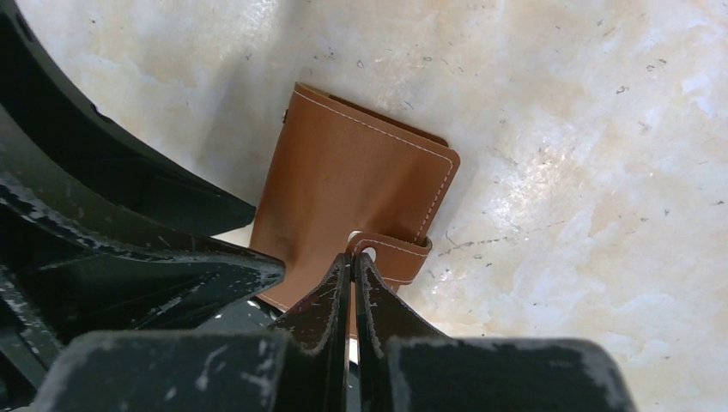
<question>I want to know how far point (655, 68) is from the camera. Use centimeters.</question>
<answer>13.9 centimeters</answer>
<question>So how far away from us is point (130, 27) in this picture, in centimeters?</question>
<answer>17.7 centimeters</answer>
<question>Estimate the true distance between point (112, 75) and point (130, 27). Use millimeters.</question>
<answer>27 millimeters</answer>
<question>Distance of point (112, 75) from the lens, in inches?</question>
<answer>7.4 inches</answer>
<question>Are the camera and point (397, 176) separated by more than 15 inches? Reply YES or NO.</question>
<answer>NO</answer>
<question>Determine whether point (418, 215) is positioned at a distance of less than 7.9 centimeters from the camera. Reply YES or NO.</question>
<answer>NO</answer>
